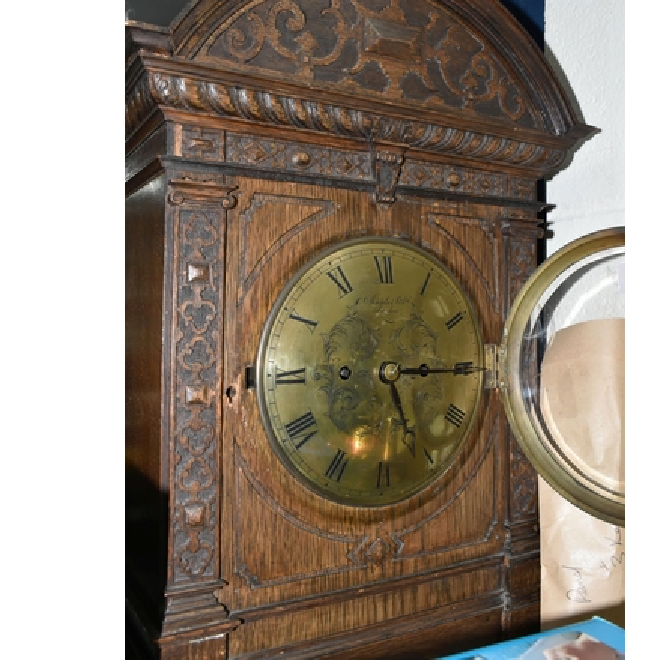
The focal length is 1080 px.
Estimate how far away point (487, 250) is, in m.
1.42
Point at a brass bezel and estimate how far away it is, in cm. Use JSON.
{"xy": [516, 390], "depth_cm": 112.3}
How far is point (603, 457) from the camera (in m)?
1.08
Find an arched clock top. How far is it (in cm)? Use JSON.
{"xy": [361, 50], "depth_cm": 128.7}
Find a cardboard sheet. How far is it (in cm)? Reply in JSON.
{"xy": [597, 457], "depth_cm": 108.3}
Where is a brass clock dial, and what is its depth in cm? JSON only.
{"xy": [370, 370], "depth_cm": 127.9}
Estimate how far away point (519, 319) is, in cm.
112.7
